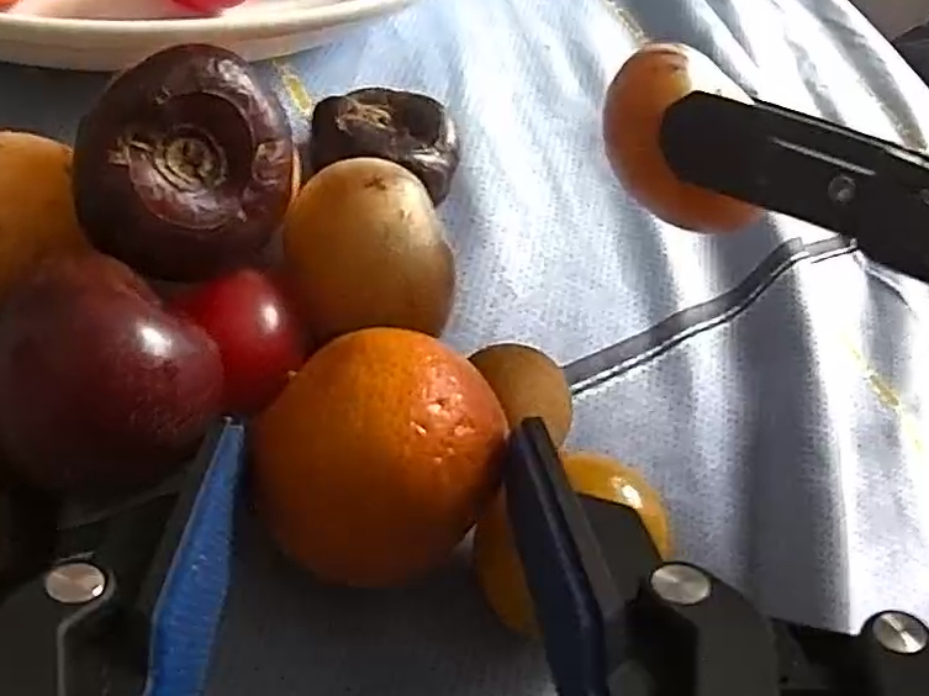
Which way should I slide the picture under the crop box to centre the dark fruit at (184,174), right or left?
Right.
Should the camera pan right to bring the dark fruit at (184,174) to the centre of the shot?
No.
